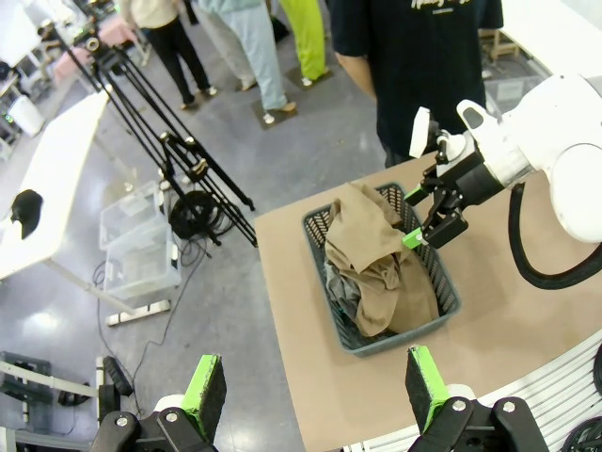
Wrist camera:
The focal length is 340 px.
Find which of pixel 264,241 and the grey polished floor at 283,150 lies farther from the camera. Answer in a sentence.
Depth comparison of pixel 264,241 and the grey polished floor at 283,150: the farther is the grey polished floor at 283,150.
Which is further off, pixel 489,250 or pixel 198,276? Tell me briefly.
For pixel 489,250 versus pixel 198,276, the deeper object is pixel 198,276.
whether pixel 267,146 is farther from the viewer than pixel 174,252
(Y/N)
Y.
